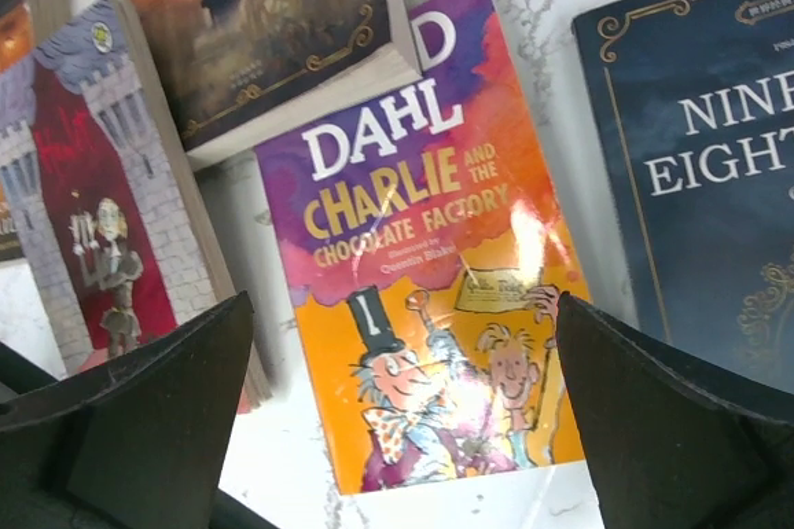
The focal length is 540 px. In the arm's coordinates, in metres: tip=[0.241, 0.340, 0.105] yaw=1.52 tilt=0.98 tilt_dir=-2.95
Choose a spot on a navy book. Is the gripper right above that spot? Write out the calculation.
Navy book: at (719, 72)
Spot straight below the gripper: (466, 298)
Error right in the image ≈ 0.095 m
Error up in the image ≈ 0.082 m
Image right, in the arm's axes = (cos(yaw), sin(yaw)) = (cos(1.52), sin(1.52)) = (0.051, 0.999)
Image up, in the arm's axes = (-sin(yaw), cos(yaw)) = (-0.999, 0.051)
Move = error right * image right + error up * image up = 0.095 * (0.051, 0.999) + 0.082 * (-0.999, 0.051) = (-0.077, 0.099) m
New position = tip + move = (0.241, 0.340) + (-0.077, 0.099) = (0.164, 0.439) m
Distance to move = sqrt((-0.077)^2 + 0.099^2) = 0.125 m
Lined up (within 0.02 m)? 0.125 >= 0.02, so no
